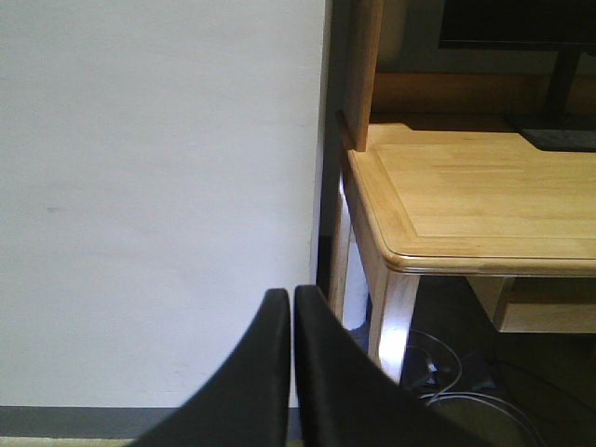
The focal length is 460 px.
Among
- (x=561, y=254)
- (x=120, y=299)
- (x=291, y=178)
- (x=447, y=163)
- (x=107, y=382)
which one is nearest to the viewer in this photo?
(x=561, y=254)

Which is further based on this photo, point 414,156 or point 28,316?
point 28,316

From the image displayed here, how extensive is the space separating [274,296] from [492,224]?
508mm

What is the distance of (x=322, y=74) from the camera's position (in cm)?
69.0

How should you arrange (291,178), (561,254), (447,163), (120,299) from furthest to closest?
(120,299), (291,178), (447,163), (561,254)

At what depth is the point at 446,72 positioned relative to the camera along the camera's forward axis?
910mm

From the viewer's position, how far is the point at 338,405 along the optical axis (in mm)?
68

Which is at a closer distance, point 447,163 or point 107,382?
point 447,163

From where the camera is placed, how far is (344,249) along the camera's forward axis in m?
0.98

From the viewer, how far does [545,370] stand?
129.0 centimetres

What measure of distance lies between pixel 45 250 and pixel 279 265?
421 millimetres

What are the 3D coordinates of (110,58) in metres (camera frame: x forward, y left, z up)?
(0.676, 0.256, 0.212)

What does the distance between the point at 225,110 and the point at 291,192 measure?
17.4cm

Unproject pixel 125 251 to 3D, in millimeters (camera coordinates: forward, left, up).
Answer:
(835, 291, -86)

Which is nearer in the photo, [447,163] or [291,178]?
[447,163]

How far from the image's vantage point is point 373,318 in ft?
1.93

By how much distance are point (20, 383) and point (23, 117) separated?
595 millimetres

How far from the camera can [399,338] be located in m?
0.58

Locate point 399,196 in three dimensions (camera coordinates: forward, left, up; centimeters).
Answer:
(61.3, -14.9, 1.0)

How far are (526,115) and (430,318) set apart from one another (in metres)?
0.76

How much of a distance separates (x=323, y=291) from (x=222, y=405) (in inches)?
43.06

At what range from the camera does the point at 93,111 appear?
0.71 meters

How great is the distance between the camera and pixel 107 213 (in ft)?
2.62
